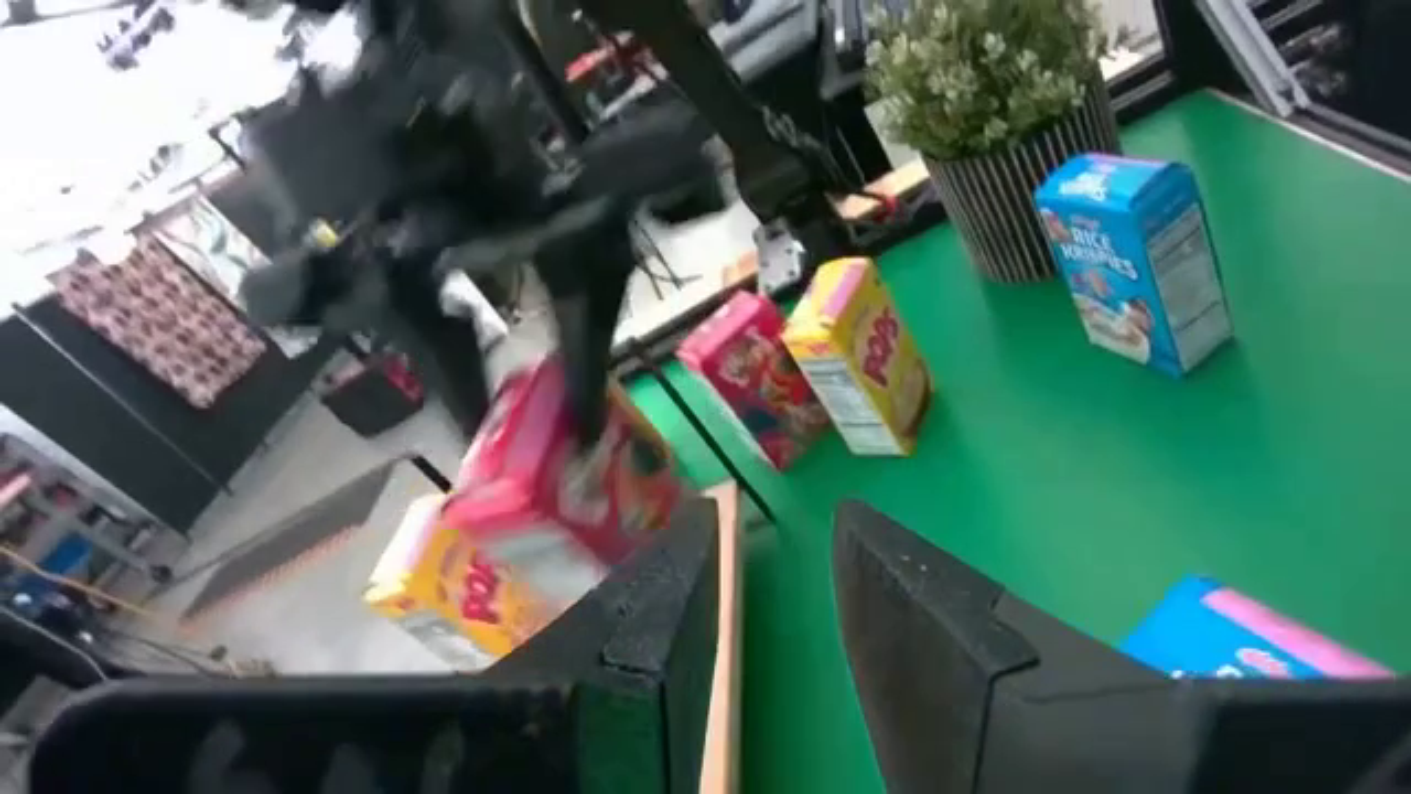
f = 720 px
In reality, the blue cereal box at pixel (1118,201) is 0.08 m wide.
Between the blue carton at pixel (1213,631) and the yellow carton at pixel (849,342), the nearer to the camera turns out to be the blue carton.
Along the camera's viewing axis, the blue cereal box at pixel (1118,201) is 0.36 m out.
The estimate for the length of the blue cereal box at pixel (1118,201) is 0.13 m.
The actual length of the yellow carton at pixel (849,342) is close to 0.14 m.
